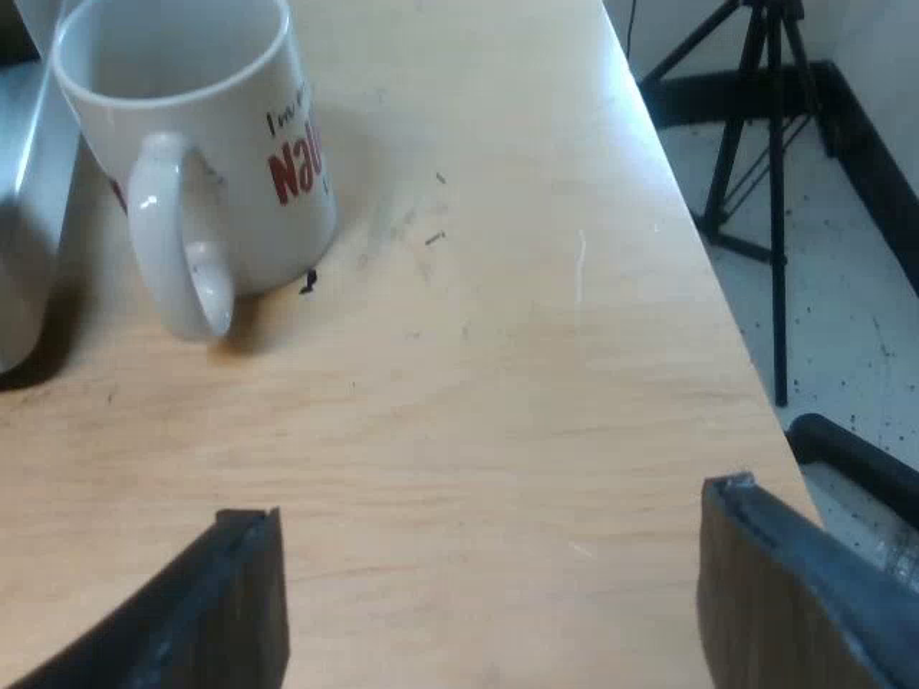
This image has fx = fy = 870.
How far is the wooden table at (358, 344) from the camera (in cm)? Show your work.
Real size ~ 27.2 cm
Edges: (45, 344), (744, 344)
Apparent size = 744 - 45 = 699 px
Depth = focal length * real size / apparent size = 870 * 27.2 / 699 = 33.9 cm
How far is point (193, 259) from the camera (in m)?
0.33
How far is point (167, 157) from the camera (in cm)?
28.5
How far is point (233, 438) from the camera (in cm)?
31.9
